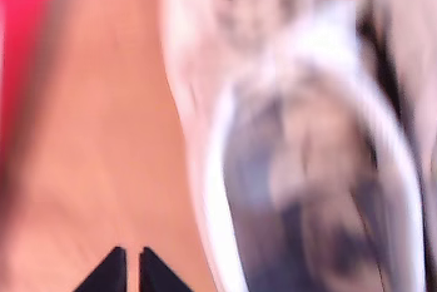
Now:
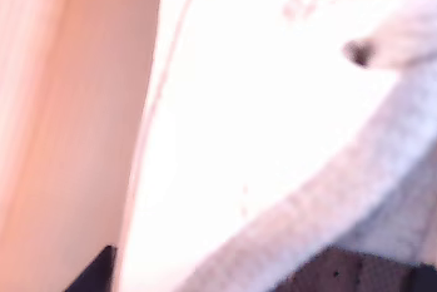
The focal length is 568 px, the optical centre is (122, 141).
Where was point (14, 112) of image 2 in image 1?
out of view
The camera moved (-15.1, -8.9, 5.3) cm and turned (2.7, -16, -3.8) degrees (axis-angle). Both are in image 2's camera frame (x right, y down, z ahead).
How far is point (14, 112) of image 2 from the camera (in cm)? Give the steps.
In image 1: out of view, so can't triangulate
Depth: about 50.8 cm
